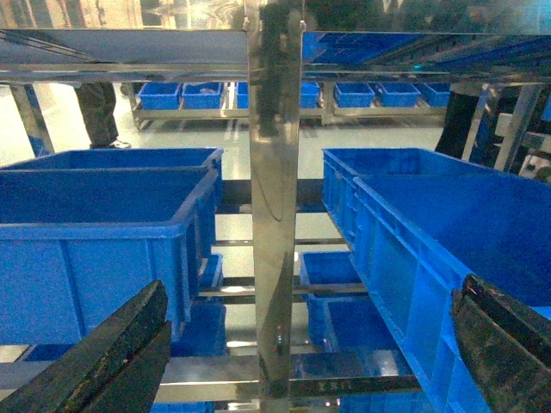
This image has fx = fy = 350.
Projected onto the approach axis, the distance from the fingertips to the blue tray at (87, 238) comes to 25.6 cm.
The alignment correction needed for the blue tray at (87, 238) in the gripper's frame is 23.2 cm to the left and 15.6 cm down.
